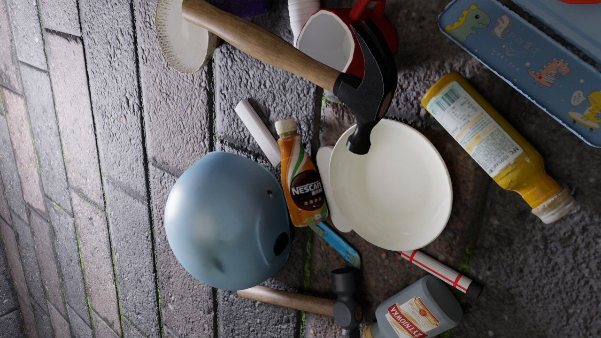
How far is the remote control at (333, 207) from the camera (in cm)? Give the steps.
Opposite edges: (323, 146), (342, 232)
Actual span across the line of sight ≈ 13.4 cm
Span in the image = √((342 - 323)² + (232 - 146)²) = 88 px
Focal length ≈ 430 px
Distance = focal length · actual span / span in the image = 430 · 13.4 / 88 = 65.5 cm
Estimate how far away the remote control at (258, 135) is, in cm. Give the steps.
Opposite edges: (239, 101), (280, 162)
Actual span across the line of sight ≈ 12.5 cm
Span in the image = √((280 - 239)² + (162 - 101)²) = 73 px
Distance = focal length · actual span / span in the image = 430 · 12.5 / 73 = 73.6 cm
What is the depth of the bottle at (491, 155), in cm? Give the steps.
Opposite edges: (433, 84), (564, 215)
Actual span across the line of sight ≈ 20.0 cm
Span in the image = √((564 - 433)² + (215 - 84)²) = 185 px
Distance = focal length · actual span / span in the image = 430 · 20.0 / 185 = 46.5 cm
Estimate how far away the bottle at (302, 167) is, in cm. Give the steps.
Opposite edges: (285, 118), (312, 225)
Actual span across the line of sight ≈ 17.1 cm
Span in the image = √((312 - 285)² + (225 - 118)²) = 110 px
Distance = focal length · actual span / span in the image = 430 · 17.1 / 110 = 66.8 cm
